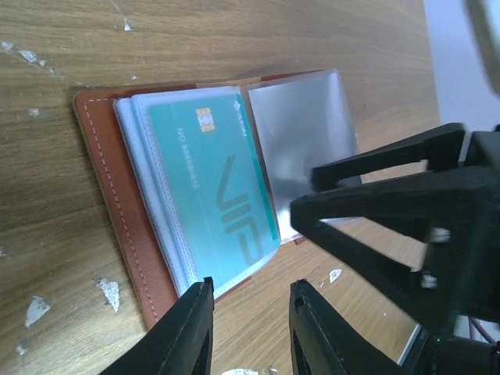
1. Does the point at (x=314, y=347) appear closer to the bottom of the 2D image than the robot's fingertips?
Yes.
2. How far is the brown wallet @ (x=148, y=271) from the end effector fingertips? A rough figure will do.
Around 0.06 m to the brown wallet @ (x=148, y=271).
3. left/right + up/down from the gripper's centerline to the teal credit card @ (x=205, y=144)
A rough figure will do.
Adjust 0.02 m left and 0.03 m up.
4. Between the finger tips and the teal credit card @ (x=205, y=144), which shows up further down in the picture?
The finger tips are further down in the picture.
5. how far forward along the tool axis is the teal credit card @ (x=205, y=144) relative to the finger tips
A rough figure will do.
0.07 m ahead.
